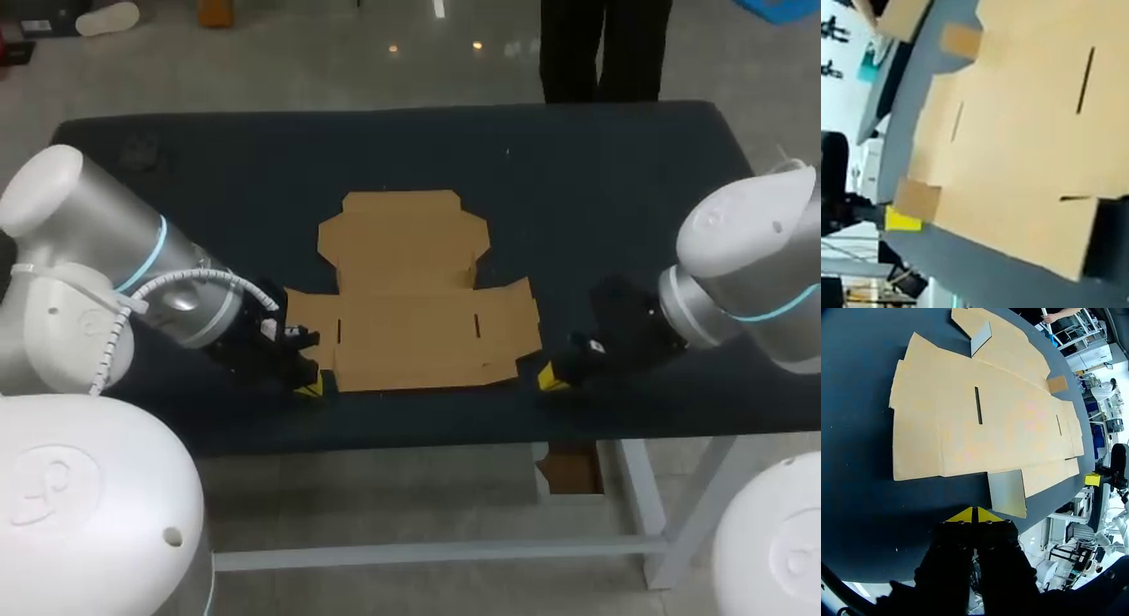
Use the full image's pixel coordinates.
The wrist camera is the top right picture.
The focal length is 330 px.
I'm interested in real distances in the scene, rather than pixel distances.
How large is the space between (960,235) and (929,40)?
52.1cm

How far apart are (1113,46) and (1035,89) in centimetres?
7.1

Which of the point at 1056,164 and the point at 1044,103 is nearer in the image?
the point at 1056,164

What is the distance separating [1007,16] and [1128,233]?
0.267 m

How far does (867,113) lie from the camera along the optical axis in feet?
6.018

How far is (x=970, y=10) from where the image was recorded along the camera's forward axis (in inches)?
18.69

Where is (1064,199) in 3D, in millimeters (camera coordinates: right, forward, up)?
(47, 168, -24)

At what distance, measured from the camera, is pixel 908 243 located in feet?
1.449

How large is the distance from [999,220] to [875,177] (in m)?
2.731

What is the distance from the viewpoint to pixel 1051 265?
153mm

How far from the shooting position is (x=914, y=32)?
1344 millimetres

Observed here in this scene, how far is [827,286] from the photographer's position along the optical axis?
1.826 metres

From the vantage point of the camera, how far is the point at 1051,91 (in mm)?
209

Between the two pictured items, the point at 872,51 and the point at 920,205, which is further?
the point at 872,51

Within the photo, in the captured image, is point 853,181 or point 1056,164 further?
point 853,181

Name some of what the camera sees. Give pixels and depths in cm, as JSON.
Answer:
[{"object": "box", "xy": [1051, 126], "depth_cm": 19.7}]

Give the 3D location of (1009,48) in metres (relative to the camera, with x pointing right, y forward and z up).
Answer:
(0.026, 0.293, 0.095)

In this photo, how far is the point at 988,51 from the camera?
33.9cm
